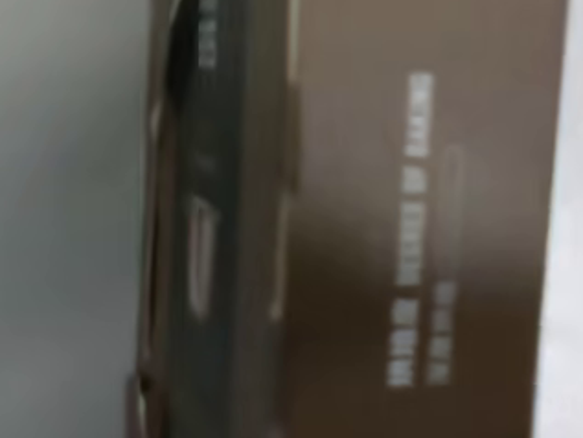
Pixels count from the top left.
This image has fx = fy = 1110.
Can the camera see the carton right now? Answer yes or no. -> yes
